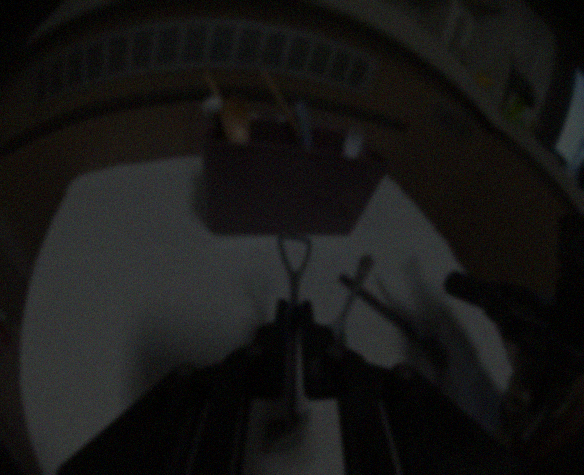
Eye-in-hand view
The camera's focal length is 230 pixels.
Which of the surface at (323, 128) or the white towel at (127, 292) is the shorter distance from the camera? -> white towel at (127, 292)
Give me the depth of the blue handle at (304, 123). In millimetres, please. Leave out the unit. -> 220
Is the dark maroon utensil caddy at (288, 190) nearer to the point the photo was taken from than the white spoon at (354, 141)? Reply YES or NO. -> YES
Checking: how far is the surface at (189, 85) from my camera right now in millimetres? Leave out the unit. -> 228
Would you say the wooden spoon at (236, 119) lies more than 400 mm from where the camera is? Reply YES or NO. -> NO
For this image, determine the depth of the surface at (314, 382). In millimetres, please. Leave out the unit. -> 67
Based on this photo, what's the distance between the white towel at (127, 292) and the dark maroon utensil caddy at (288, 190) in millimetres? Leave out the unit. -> 176
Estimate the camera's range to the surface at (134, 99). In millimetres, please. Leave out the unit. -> 210
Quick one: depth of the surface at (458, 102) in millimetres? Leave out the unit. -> 369
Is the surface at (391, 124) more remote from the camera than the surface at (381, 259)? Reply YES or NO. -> YES
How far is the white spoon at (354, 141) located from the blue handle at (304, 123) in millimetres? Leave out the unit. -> 64
